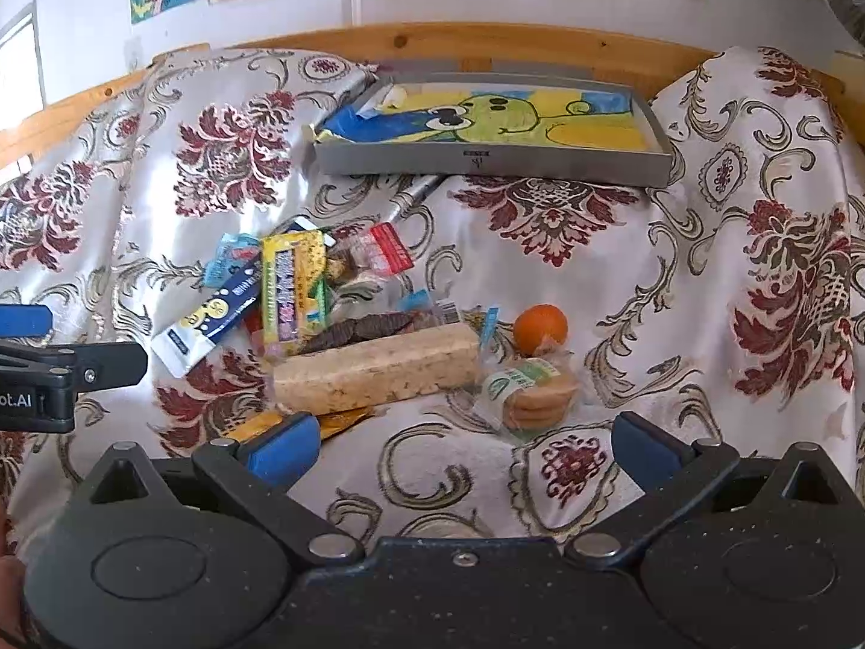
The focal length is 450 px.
What's the minimum gripper opening that fits around the long pale rice bar? (in m) Roughly is fine. Number only.
Answer: 0.04
Measure the long pale rice bar for me, longest side. (in m) Roughly is fine. Number only.
Answer: 0.12
Say the depth of the grey tray. (in m) Roughly is fine. Number only.
Answer: 0.40
How far would I have to move to get from the grey tray near (491, 163) to the long pale rice bar near (377, 371) in a straight line? (in m) Roughly is fine. Number only.
Answer: 0.24
